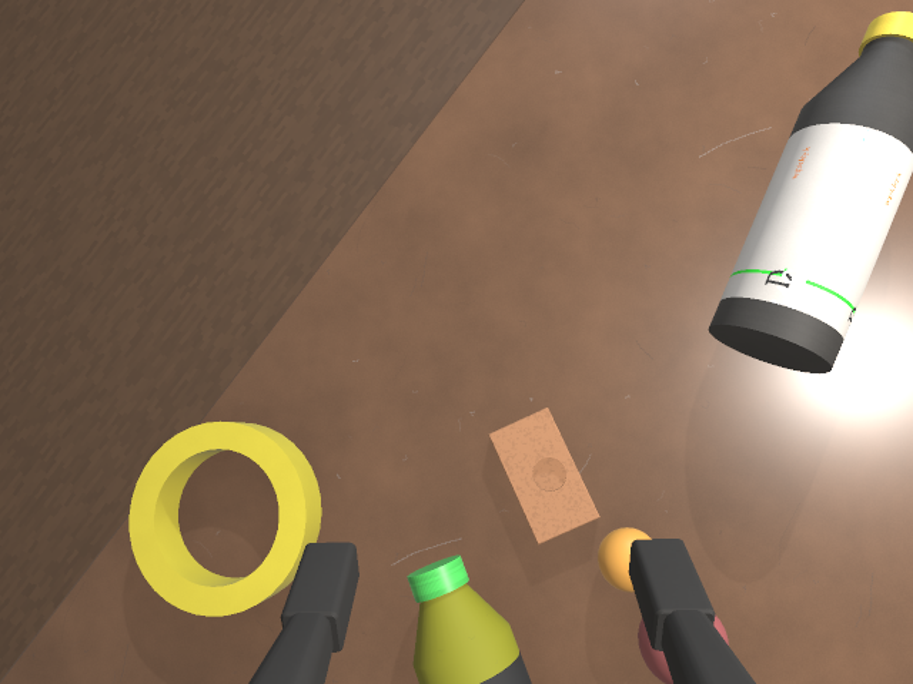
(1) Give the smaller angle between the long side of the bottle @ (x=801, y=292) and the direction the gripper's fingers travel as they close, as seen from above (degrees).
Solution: 64
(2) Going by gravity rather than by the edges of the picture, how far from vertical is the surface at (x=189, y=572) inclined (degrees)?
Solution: 1
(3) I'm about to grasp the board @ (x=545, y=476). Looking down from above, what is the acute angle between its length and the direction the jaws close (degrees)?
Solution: 67
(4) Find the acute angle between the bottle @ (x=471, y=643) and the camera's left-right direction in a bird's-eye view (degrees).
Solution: 69
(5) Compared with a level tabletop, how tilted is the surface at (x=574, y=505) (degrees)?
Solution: 0
